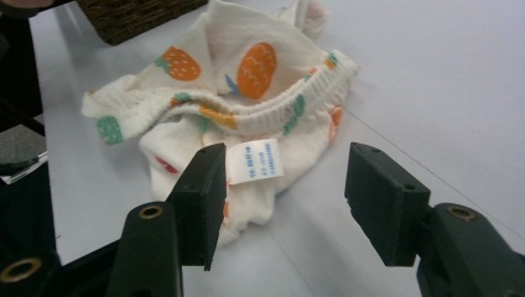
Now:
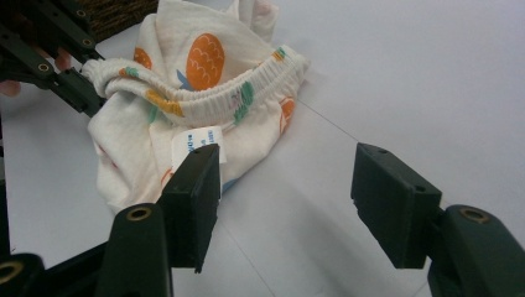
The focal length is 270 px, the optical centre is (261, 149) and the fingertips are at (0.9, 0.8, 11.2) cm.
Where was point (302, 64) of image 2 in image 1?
[353, 71]
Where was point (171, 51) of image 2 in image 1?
[221, 55]
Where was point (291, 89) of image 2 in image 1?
[340, 97]
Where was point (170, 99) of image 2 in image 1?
[225, 113]
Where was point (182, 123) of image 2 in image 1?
[234, 133]
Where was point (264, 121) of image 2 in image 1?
[312, 131]
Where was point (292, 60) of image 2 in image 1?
[344, 67]
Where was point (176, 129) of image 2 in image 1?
[229, 139]
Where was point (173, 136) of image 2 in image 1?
[229, 147]
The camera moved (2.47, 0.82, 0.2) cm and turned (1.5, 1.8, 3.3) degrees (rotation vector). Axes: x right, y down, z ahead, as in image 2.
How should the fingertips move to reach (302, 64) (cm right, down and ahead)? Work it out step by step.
Match in image 1: (353, 71)
Lens distortion: small
Corrected for the turn = (353, 71) rotated by (-1.5, -1.8, -3.3) degrees = (339, 75)
Parallax in x = 339 - 302 = 37 px
Pixels from centre = 339 - 261 = 78 px
Depth = (focal length * move right - pixels from centre * move ahead) / parallax = (270 * 2.47 - 78 * 0.2) / 37 = (666.9 - 15.6) / 37 = 651.3 / 37 = 17.6 cm
Right of the camera = (x - centre x) * depth / focal length = (302 - 261) * 17.6 / 270 = 2.7 cm
Down from the camera = (y - centre y) * depth / focal length = (64 - 149) * 17.6 / 270 = -5.5 cm
From the fingertips = (right, down, depth) - fingertips = (2.7, -5.5, 17.6) - (0.9, 0.8, 11.2) = (1.8, -6.3, 6.4) cm
Between the fingers? no
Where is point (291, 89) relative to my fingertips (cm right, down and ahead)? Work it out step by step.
Match in image 1: (340, 97)
Lens distortion: small
Corrected for the turn = (340, 97) rotated by (-1.5, -1.8, -3.3) degrees = (328, 101)
Parallax in x = 328 - 291 = 37 px
Pixels from centre = 328 - 261 = 67 px
Depth = (focal length * move right - pixels from centre * move ahead) / parallax = (270 * 2.47 - 67 * 0.2) / 37 = (666.9 - 13.4) / 37 = 653.5 / 37 = 17.7 cm
Right of the camera = (x - centre x) * depth / focal length = (291 - 261) * 17.7 / 270 = 2.0 cm
Down from the camera = (y - centre y) * depth / focal length = (89 - 149) * 17.7 / 270 = -3.9 cm
From the fingertips = (right, down, depth) - fingertips = (2.0, -3.9, 17.7) - (0.9, 0.8, 11.2) = (1.1, -4.7, 6.5) cm
Between the fingers? no
